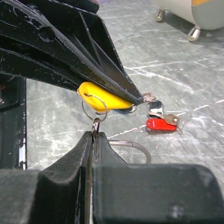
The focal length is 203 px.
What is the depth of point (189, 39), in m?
0.453
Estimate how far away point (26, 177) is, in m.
0.033
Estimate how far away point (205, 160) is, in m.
0.282
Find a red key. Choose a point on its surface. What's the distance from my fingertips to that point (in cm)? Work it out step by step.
Where the fingertips would meet: pixel (95, 136), depth ≈ 14.9 cm
Red key: pixel (160, 123), depth ≈ 32.4 cm
Ahead = object depth − fingertip depth = 32.4 − 14.9 = 17.5 cm
Right of the fingertips ≈ 9.6 cm
Down from the fingertips ≈ 0.2 cm
Straight-line distance = √(ahead² + right² + down²) = √(17.5² + 9.6² + 0.2²) = 20.0 cm
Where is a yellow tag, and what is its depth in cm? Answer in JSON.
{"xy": [102, 96], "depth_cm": 13.5}
